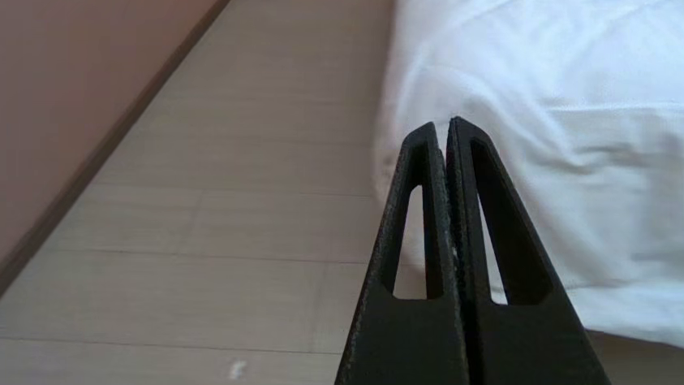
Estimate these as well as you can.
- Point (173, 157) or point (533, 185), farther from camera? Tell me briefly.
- Of the pair point (173, 157) and point (533, 185), the one farther out is point (173, 157).
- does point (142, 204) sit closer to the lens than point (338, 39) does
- yes
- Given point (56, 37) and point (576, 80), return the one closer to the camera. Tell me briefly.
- Of point (56, 37) and point (576, 80), the camera is closer to point (576, 80).
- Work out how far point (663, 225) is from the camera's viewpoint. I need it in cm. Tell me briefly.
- Relative to the camera, point (663, 225) sits at a depth of 48.5 cm.
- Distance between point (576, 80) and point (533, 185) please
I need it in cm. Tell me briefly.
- The straight-line distance between point (576, 80) and point (533, 185) is 10.5 cm.
